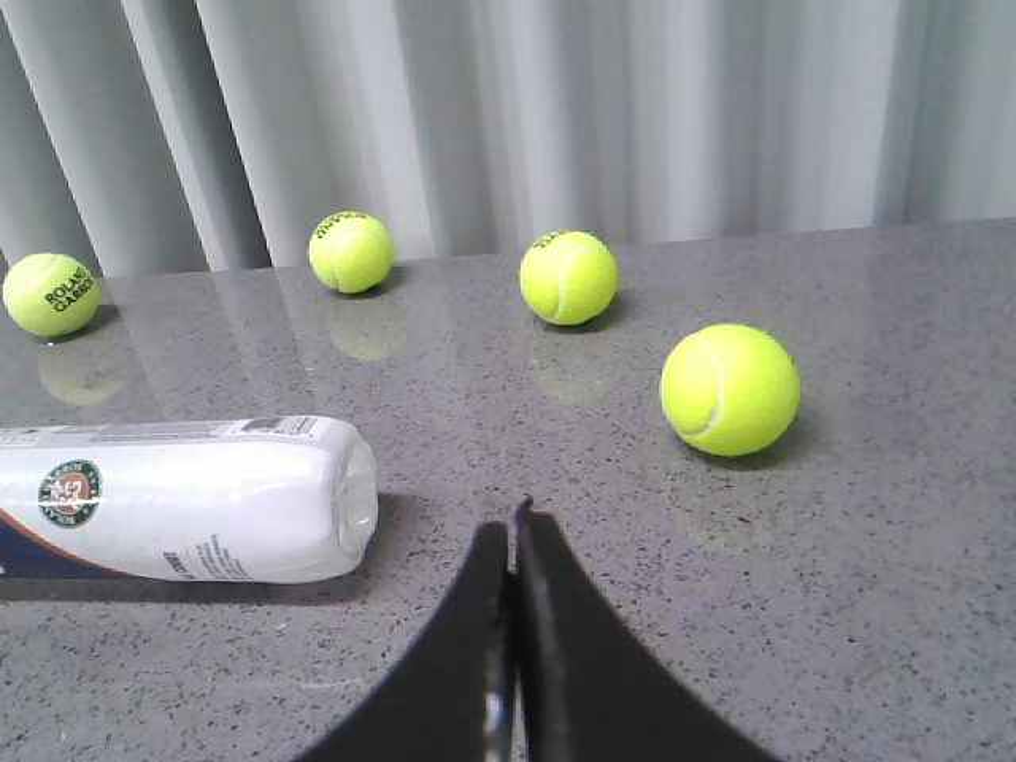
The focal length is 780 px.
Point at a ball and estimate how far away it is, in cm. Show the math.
Position in the image: (727, 384)
Edge pixels: (661, 390), (799, 390)
Apparent size = 799 − 661 = 138 px
True size ≈ 6.5 cm
Depth = focal length × true size / apparent size = 780 × 6.5 / 138 = 36.7 cm
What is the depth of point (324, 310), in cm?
63.0
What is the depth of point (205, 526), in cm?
31.4
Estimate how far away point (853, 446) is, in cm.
39.5
